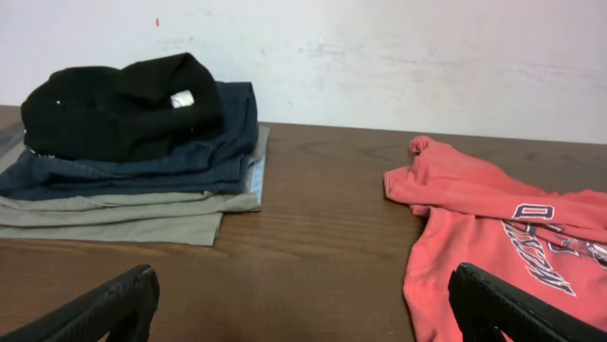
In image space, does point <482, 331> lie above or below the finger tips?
below
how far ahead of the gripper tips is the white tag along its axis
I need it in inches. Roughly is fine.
14
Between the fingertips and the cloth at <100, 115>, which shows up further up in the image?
the cloth at <100, 115>
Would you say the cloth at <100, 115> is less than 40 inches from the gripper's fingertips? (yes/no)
yes
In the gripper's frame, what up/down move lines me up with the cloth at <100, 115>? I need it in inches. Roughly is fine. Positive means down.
1
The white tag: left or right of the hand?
left
